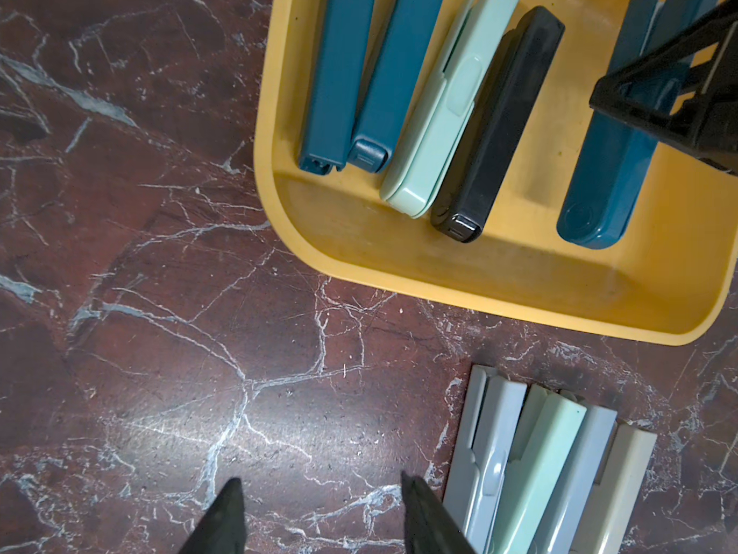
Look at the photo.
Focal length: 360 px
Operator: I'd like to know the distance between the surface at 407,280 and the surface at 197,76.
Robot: 0.164 m
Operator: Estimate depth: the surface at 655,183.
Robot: 0.351 m
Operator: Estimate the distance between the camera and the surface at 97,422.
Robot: 0.191 m
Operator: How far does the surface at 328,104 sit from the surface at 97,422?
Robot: 0.217 m
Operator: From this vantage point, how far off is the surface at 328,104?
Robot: 0.201 m
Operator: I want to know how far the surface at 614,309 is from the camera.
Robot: 0.331 m
